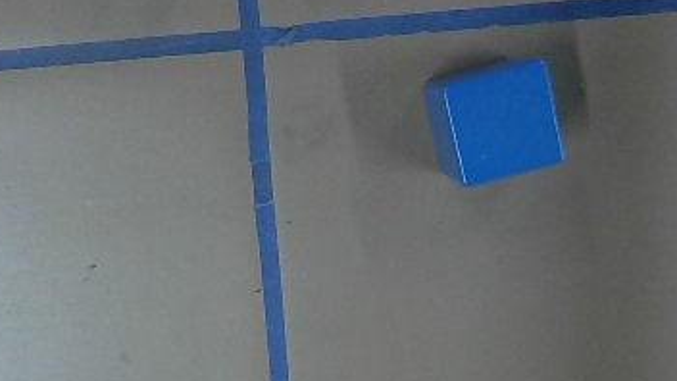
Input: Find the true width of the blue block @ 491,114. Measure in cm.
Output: ~5.7 cm
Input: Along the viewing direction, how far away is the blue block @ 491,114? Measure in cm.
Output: ~40.9 cm
